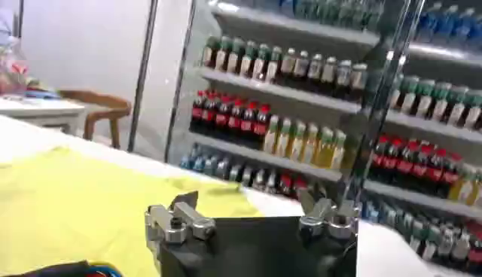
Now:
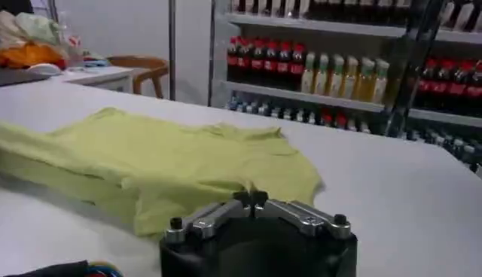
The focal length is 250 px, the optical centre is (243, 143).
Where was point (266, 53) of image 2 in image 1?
[231, 110]
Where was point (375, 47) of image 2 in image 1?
[333, 118]
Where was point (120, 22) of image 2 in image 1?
[89, 59]
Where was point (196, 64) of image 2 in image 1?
[161, 110]
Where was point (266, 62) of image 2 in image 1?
[231, 119]
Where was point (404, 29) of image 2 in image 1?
[358, 106]
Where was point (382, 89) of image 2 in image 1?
[340, 159]
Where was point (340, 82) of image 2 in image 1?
[300, 147]
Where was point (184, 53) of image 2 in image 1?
[151, 98]
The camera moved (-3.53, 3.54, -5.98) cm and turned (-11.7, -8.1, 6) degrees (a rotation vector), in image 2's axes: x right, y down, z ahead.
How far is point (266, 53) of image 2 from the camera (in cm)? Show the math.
In image 1: (231, 110)
Lens distortion: small
With the camera's turn undone = (231, 110) rotated by (11.7, 8.1, -6) degrees = (260, 55)
Parallax in x = 260 - 266 = -6 px, too small to triangulate
Depth by eye ~ 135.5 cm
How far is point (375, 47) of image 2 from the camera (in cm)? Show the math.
In image 1: (333, 118)
Lens distortion: small
With the camera's turn undone = (333, 118) rotated by (11.7, 8.1, -6) degrees = (375, 49)
Parallax in y = 49 - 47 = 2 px, too small to triangulate
Depth by eye ~ 148.4 cm
